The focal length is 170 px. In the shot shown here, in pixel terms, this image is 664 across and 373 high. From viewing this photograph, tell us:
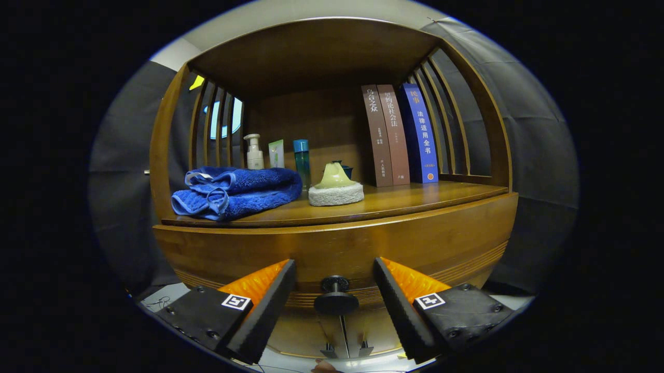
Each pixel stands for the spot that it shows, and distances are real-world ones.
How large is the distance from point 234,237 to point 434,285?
6.49 inches

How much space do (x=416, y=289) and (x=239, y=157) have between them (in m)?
0.548

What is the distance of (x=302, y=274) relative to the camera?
5.29 inches

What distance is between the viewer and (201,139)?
11.02 inches

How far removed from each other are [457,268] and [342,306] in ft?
0.446

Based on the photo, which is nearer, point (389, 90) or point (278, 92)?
point (389, 90)

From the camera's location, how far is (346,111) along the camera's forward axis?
46.5cm

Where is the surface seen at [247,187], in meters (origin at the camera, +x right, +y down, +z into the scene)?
(-0.112, -0.008, 0.197)

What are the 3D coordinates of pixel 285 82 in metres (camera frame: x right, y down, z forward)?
(-0.150, -0.379, 0.384)

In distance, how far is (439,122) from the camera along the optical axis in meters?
0.308

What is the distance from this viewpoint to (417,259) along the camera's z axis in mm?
134

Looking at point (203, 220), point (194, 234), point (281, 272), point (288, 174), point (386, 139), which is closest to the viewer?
point (281, 272)

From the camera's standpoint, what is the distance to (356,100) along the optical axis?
1.496ft

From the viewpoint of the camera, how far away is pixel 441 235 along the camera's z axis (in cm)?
13.2

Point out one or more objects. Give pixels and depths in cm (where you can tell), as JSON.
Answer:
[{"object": "small tube", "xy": [276, 154], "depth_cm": 40.6}, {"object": "pump bottle", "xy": [254, 153], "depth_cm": 40.0}, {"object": "teal bottle", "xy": [302, 158], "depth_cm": 40.8}, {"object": "folded blue towel", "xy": [238, 191], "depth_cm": 18.8}, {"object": "green-topped white sponge", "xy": [336, 189], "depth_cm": 20.7}, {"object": "countertop", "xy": [415, 199]}]

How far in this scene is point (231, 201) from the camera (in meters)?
0.157

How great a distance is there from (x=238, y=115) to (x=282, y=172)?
0.395m

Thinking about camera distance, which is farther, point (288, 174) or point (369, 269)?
point (288, 174)
